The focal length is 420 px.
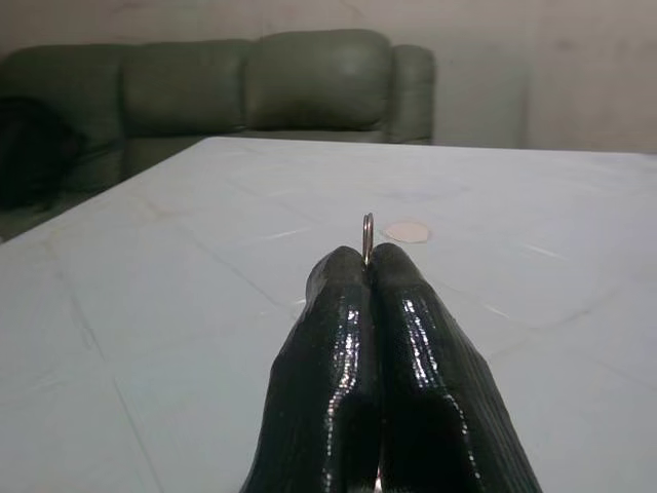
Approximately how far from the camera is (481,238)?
0.389 metres

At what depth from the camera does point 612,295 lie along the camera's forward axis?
29.8 cm

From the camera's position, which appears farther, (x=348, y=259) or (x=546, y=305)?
(x=546, y=305)

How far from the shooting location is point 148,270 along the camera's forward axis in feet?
1.145

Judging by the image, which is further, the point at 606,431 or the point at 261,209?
the point at 261,209

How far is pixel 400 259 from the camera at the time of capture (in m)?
0.088

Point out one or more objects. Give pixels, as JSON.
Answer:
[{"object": "key ring", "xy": [368, 237]}]

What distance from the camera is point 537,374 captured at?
0.231m

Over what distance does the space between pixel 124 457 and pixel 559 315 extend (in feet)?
0.883

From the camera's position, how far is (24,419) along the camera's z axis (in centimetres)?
21.1

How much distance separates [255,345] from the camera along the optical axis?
0.258 metres

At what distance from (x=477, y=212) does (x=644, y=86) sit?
0.698 metres

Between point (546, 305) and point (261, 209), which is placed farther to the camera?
point (261, 209)

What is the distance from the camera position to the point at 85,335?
0.271m

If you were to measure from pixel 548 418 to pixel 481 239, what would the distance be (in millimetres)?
206

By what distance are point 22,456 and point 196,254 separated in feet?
0.667

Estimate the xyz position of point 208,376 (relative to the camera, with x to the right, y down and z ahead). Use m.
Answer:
(-0.067, 0.077, 0.234)

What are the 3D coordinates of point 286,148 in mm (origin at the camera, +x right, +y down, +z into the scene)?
(-81, -186, 841)
